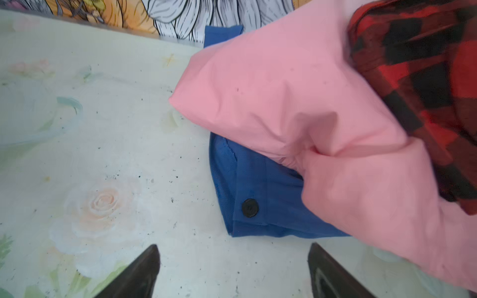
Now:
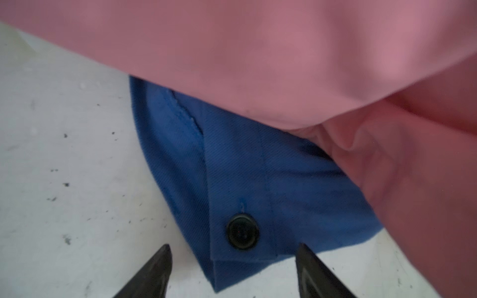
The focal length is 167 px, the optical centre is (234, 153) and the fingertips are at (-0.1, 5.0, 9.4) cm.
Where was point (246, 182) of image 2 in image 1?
[255, 184]
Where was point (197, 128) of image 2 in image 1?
[235, 157]
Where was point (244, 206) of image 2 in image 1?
[252, 195]
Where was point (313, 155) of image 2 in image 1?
[294, 176]
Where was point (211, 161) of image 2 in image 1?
[239, 172]
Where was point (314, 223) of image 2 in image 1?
[290, 212]
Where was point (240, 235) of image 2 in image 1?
[249, 209]
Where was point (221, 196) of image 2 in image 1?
[242, 189]
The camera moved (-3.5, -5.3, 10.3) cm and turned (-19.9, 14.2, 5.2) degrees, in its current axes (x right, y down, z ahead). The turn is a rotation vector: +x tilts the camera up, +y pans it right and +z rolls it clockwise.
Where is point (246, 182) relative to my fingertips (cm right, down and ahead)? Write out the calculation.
Match in image 1: (255, 184)
Lens distortion: small
Without the rotation = (255, 184) rotated by (19.9, -14.2, -5.2) degrees = (213, 125)
Parallax in y = 125 - 182 = -57 px
Pixels from centre = 125 - 153 = -28 px
Depth = (focal length * move down - pixels from centre * move ahead) / parallax = (167 * (-5.3) - (-28) * 10.3) / (-57) = (-885.1 - (-288.4)) / (-57) = -596.7 / (-57) = 10.5 cm
Right of the camera = (x - centre x) * depth / focal length = (246 - 234) * 10.5 / 167 = 0.8 cm
Down from the camera = (y - centre y) * depth / focal length = (182 - 153) * 10.5 / 167 = 1.8 cm
From the fingertips = (right, down, depth) - fingertips = (0.8, 1.8, 10.5) - (-0.1, 5.0, 9.4) = (0.9, -3.2, 1.1) cm
Between the fingers? no
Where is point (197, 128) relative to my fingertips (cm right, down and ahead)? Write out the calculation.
Match in image 1: (235, 157)
Lens distortion: small, but non-square pixels can throw off triangulation
Estimated depth ~ 10.4 cm
Right of the camera = (x - centre x) * depth / focal length = (197 - 234) * 10.4 / 167 = -2.3 cm
Down from the camera = (y - centre y) * depth / focal length = (128 - 153) * 10.4 / 167 = -1.6 cm
From the fingertips = (right, down, depth) - fingertips = (-2.3, -1.6, 10.4) - (-0.1, 5.0, 9.4) = (-2.2, -6.6, 1.0) cm
Between the fingers? no
